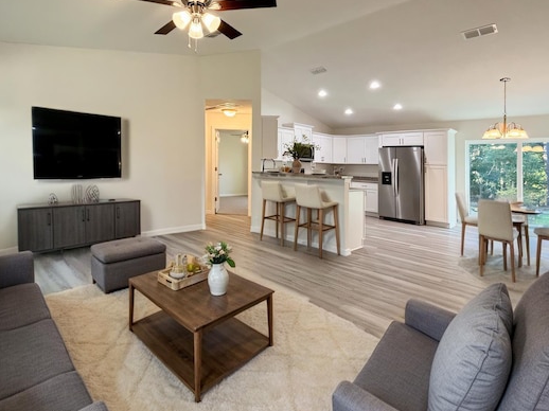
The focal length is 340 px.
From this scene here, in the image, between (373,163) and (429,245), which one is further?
(373,163)

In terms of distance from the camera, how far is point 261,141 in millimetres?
6368

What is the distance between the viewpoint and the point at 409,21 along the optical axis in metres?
4.85

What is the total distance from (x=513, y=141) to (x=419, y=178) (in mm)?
1821

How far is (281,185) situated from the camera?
5616 mm

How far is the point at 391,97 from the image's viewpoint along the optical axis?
7.27 meters

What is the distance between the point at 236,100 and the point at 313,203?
8.91ft

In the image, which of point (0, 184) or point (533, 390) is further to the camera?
point (0, 184)

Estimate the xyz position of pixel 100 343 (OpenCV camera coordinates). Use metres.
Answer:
(-1.24, 0.98, 2.27)

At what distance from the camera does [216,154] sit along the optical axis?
9089 mm

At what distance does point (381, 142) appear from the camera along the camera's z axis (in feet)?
28.2

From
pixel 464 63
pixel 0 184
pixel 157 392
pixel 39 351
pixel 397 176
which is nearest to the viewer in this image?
pixel 39 351

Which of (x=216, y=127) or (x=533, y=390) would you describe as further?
(x=216, y=127)

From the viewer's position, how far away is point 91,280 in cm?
352

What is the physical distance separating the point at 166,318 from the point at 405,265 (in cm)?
320

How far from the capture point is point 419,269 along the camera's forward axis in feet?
14.1

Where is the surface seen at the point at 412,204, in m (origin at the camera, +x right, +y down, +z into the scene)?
(3.09, 0.01, 7.84)

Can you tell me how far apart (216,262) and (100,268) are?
166cm

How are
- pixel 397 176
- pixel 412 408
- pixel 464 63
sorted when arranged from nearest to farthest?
1. pixel 412 408
2. pixel 464 63
3. pixel 397 176

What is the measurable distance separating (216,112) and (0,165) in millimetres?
5280

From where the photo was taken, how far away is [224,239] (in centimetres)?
572

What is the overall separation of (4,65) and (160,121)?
2.25 meters

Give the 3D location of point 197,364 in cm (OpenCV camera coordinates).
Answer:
(-42, 86, 175)
